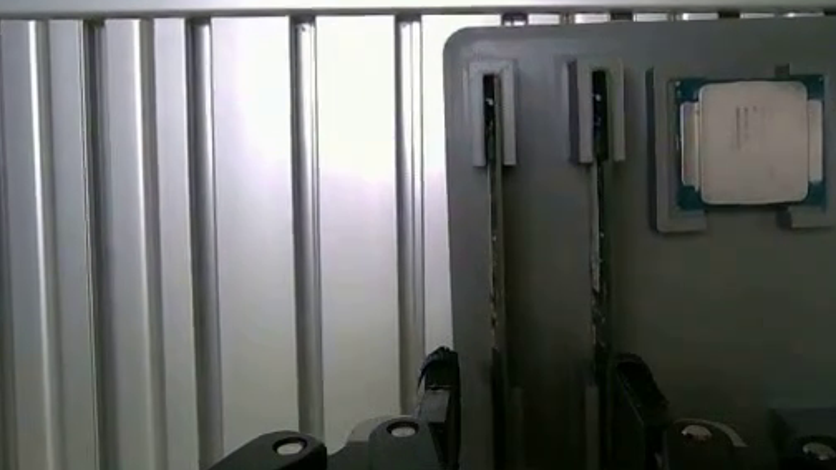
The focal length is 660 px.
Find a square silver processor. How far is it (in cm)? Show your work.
Location: (753, 135)
Opposite edges: (680, 142), (823, 142)
Span in pixels = 823 - 680 = 143 px
Actual span ≈ 4.9 cm
Depth = focal length × actual span / span in pixels = 660 × 4.9 / 143 = 22.6 cm
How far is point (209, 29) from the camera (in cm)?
24.6
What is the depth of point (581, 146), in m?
0.215
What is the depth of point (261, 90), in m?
0.245
